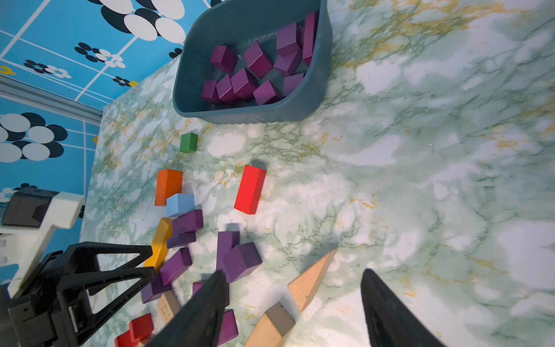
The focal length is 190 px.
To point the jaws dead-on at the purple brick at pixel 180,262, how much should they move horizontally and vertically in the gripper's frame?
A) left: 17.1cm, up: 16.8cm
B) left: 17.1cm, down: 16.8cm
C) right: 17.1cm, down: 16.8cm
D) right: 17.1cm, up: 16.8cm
B
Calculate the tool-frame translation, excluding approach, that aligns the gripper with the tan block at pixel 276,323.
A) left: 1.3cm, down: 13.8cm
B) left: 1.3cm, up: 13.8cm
A
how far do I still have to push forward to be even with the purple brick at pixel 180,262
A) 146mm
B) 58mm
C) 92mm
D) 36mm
A
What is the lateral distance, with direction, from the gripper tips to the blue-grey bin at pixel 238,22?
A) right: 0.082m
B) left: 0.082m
B
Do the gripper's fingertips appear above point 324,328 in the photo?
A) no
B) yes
B
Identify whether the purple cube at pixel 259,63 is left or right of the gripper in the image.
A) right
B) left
B
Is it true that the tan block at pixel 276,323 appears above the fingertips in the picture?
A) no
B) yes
A
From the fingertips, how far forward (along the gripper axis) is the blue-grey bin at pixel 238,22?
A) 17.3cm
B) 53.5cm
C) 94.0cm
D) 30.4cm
D
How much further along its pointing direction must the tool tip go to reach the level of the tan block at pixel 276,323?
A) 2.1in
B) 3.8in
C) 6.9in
A
